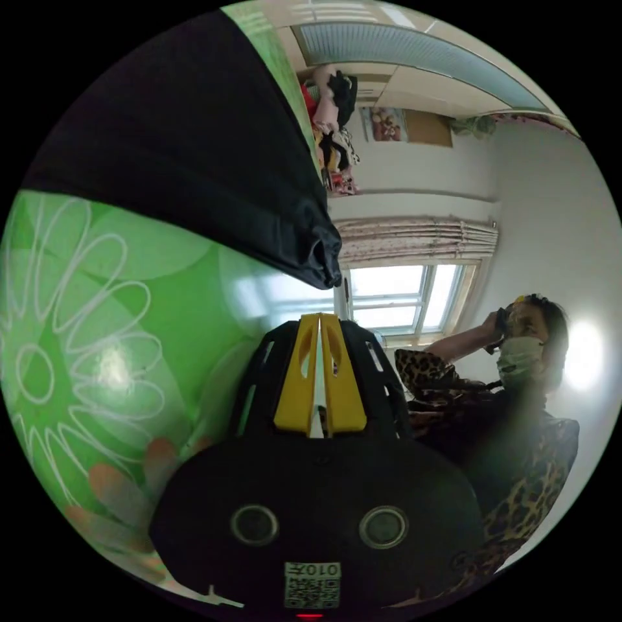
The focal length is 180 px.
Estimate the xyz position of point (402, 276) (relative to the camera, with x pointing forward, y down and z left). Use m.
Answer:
(2.630, -0.640, -1.410)

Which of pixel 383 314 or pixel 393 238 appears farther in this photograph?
pixel 383 314

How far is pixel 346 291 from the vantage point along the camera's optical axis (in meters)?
2.61

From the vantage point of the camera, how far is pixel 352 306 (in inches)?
117.15

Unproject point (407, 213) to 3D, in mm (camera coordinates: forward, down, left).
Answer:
(1705, -1175, -1074)

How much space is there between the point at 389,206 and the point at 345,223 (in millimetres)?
551

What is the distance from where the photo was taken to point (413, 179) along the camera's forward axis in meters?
1.50

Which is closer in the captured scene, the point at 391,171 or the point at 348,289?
the point at 391,171

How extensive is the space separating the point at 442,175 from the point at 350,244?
145.9 centimetres

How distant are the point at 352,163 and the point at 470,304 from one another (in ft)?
9.24

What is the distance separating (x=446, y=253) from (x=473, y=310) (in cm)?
138.6

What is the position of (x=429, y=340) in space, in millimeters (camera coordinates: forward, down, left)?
(3154, 467, -2293)

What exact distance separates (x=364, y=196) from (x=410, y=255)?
0.88 m

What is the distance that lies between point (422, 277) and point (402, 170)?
65.90 inches

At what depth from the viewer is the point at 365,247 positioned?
6.378 ft

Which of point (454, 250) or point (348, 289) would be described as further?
point (348, 289)

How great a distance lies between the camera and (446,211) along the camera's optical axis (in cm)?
157.3

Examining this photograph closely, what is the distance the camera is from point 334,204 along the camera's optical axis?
1781 millimetres

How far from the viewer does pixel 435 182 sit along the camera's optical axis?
1454 millimetres

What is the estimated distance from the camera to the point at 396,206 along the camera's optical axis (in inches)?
66.47

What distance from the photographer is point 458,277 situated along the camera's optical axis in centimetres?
237.9
